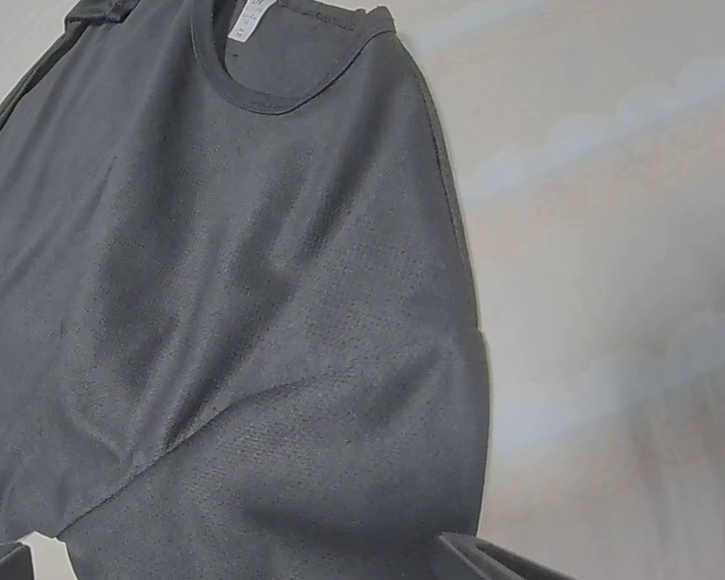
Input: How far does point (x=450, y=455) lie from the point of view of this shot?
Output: About 12.0 cm.
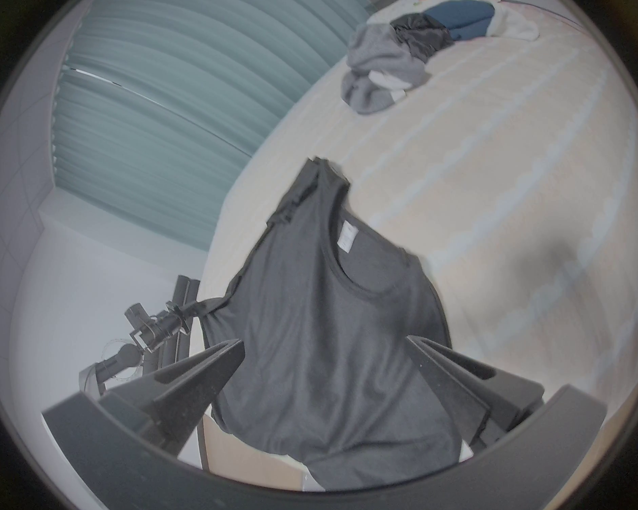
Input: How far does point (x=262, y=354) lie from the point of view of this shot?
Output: About 25.1 cm.
